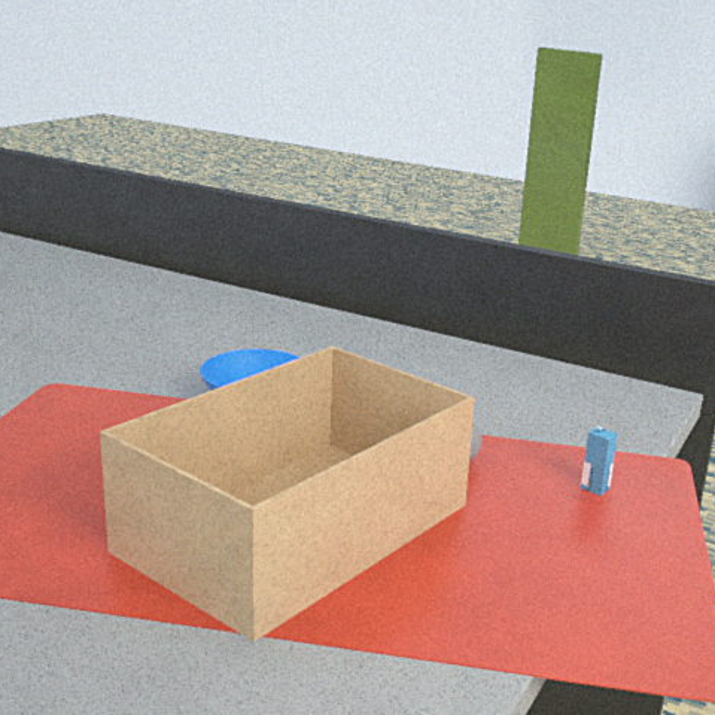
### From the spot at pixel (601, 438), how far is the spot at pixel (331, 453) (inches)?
around 9.3 inches

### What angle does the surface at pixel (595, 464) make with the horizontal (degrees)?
around 90 degrees

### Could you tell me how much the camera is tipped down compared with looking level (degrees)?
around 22 degrees

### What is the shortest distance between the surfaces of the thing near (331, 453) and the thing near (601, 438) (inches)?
around 4.2 inches

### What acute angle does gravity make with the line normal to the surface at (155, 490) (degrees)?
around 90 degrees

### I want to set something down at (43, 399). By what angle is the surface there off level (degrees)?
around 0 degrees

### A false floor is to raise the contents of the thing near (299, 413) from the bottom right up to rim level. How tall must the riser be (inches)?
around 3.7 inches

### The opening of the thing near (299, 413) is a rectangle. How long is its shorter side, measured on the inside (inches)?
around 5.7 inches

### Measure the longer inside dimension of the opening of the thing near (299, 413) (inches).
around 8.9 inches

